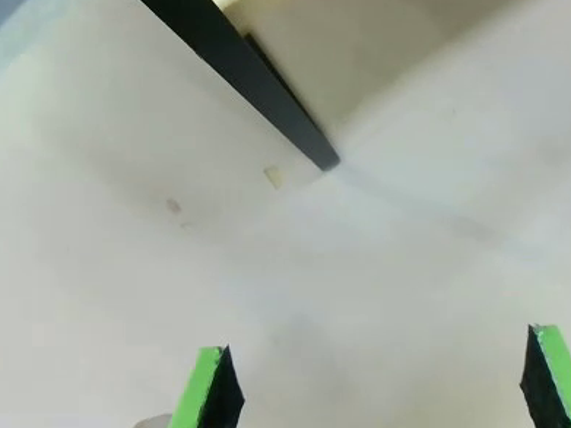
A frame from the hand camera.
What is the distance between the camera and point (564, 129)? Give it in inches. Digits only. 9.4
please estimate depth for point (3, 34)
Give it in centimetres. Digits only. 158.1
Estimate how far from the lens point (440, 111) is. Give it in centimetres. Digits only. 25.7
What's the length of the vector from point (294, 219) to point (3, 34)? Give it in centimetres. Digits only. 174.8
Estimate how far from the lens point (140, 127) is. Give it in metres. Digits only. 0.303
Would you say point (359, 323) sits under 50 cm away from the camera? yes
